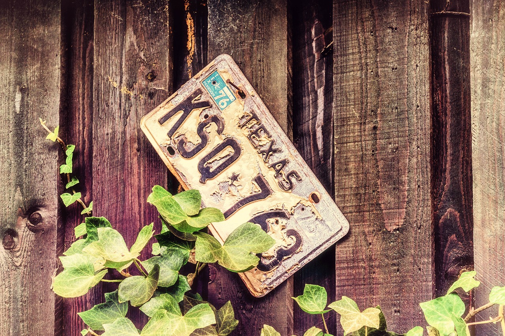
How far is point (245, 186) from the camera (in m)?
1.59
